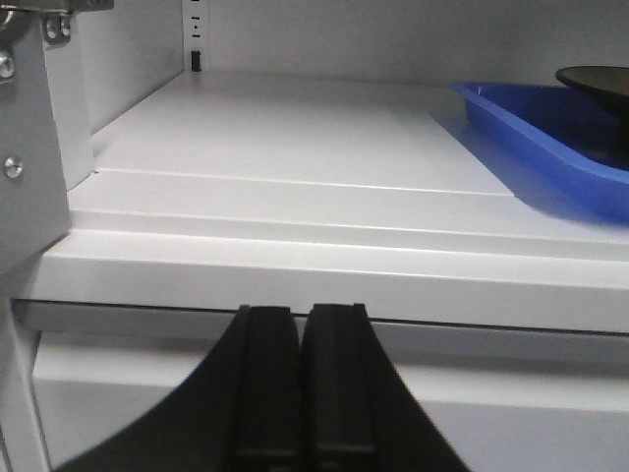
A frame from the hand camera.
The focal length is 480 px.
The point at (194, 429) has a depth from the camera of 7.1cm.
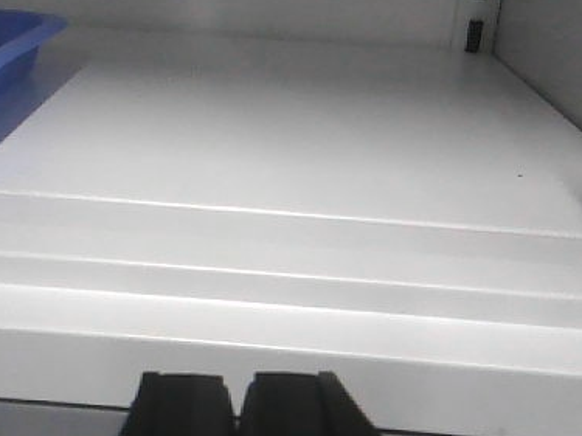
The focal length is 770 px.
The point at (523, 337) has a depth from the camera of 22.2cm.
